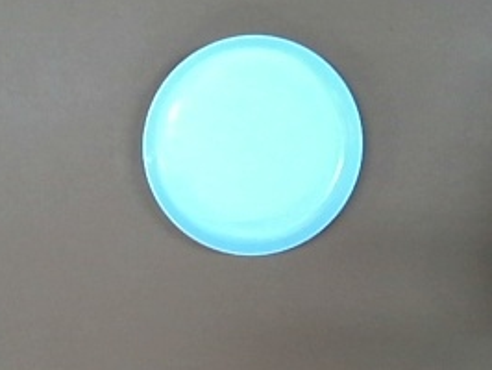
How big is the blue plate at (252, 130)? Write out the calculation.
Real span ≈ 18.7 cm
Edge pixels: (143, 145), (363, 145)
Apparent span = 363 - 143 = 220 px
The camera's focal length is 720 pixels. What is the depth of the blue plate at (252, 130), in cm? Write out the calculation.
Depth = focal length * real span / apparent span = 720 * 18.7 / 220 = 61.2 cm
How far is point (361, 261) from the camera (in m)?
0.635
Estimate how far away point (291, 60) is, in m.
0.600
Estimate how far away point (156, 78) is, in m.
0.622
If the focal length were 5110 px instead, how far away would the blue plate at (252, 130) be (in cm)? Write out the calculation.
Depth = focal length * real span / apparent span = 5110 * 18.7 / 220 = 434.4 cm
